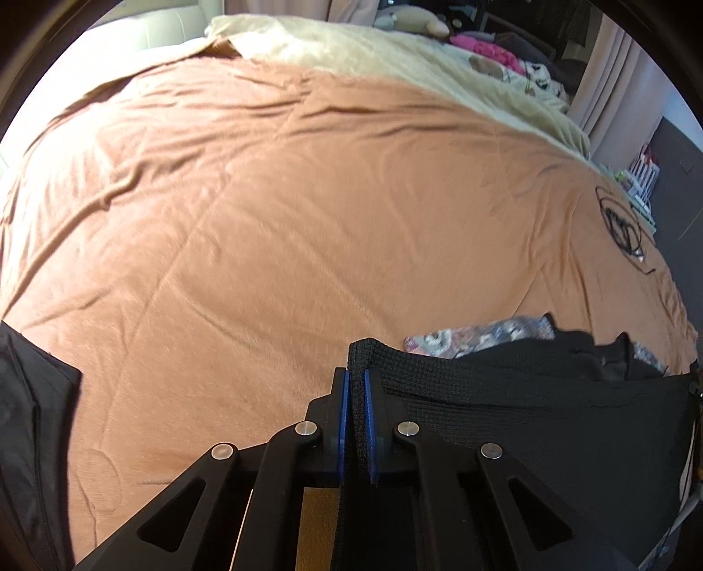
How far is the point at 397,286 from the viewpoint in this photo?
8.74 inches

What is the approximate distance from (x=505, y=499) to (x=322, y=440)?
0.055 metres

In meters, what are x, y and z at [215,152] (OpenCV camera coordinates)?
(-0.193, -0.213, 0.297)

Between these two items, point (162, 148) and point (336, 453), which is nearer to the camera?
point (336, 453)

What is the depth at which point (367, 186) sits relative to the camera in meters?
0.297

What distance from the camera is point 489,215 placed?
0.303m

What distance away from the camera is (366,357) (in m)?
0.128

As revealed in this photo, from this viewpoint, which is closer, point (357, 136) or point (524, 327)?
point (524, 327)

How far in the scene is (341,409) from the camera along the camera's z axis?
0.086 m

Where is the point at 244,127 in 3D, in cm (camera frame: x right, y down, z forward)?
(-17.2, -28.2, 33.6)

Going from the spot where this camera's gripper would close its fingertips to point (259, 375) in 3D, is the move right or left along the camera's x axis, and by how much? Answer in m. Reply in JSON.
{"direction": "left", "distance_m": 0.061}

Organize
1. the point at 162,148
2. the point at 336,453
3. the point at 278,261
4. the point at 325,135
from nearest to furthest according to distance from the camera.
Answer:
the point at 336,453 < the point at 278,261 < the point at 162,148 < the point at 325,135

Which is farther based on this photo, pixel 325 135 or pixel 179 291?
pixel 325 135

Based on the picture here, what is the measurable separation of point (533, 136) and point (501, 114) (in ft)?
0.697

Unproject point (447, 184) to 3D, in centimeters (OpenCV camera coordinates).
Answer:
(12.7, -16.2, 32.3)

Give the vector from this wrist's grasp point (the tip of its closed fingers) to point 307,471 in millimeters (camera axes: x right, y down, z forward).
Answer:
(-12, 11, -68)

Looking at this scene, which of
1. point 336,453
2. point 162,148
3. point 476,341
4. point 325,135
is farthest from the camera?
point 325,135

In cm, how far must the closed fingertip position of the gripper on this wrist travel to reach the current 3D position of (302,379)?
5.1

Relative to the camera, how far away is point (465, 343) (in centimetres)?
18.7

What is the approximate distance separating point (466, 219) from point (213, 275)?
0.277 meters

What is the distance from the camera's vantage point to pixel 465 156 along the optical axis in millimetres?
371

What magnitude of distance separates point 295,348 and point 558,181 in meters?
0.598

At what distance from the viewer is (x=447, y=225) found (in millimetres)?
278

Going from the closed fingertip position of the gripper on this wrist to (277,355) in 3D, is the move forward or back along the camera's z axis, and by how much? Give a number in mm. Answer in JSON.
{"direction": "forward", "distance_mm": 44}

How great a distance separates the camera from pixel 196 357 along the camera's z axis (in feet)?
0.534

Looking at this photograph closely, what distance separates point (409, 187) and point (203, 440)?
332 mm

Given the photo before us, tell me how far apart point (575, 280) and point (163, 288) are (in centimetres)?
46.2
